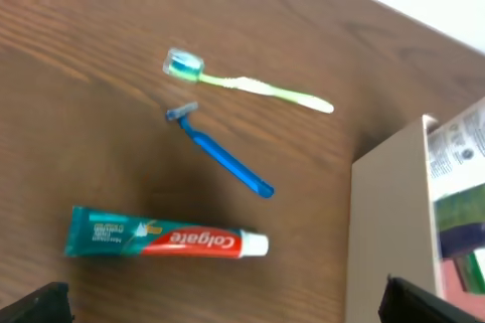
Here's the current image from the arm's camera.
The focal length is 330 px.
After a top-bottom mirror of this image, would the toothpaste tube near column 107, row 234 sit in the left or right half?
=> left
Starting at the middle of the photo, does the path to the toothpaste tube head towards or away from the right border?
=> away from
